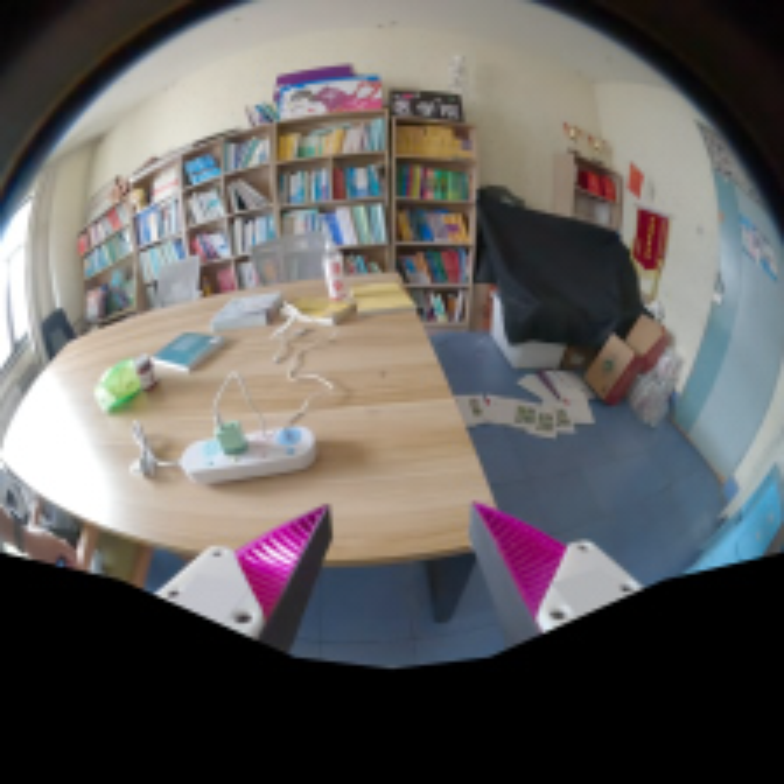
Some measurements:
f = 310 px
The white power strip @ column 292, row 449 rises 4 cm from the work surface.
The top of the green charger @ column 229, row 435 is 8 cm above the work surface.
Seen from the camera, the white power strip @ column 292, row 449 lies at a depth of 45 cm.
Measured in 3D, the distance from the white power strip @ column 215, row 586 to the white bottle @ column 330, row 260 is 99 cm.
